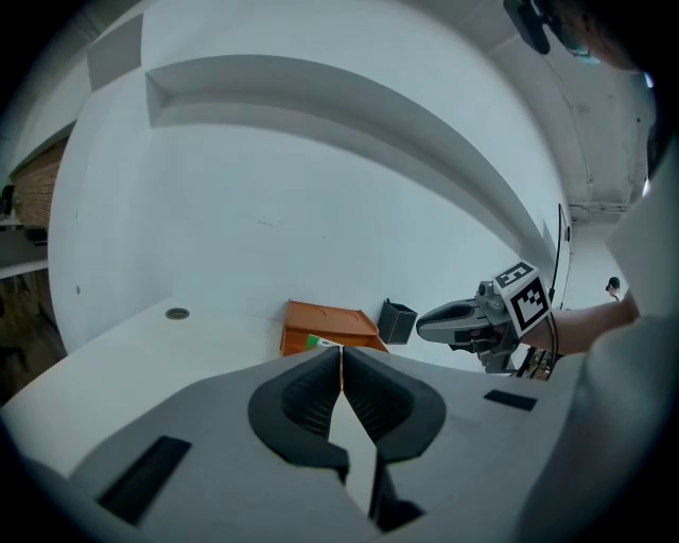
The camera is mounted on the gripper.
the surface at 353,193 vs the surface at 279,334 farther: The surface at 353,193
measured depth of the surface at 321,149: 498 millimeters
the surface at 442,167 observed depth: 638 millimeters
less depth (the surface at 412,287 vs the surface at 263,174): The surface at 263,174
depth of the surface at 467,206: 715 millimeters
